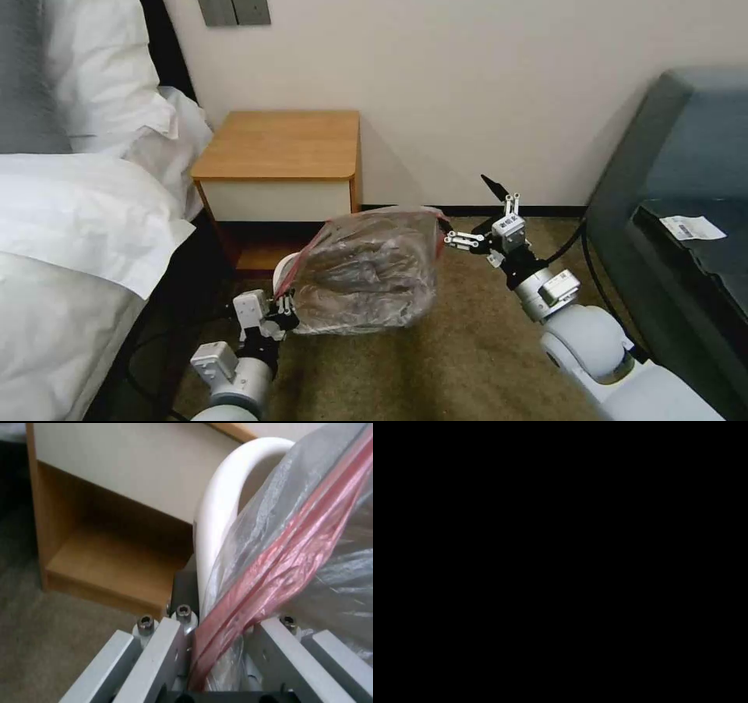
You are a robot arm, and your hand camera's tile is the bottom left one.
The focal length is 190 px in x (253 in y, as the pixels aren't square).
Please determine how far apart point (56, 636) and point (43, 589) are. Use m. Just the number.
0.115
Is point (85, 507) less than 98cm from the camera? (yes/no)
Yes
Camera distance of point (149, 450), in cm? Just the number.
34.2
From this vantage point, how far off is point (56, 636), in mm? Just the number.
452
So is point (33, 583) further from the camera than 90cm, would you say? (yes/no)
No
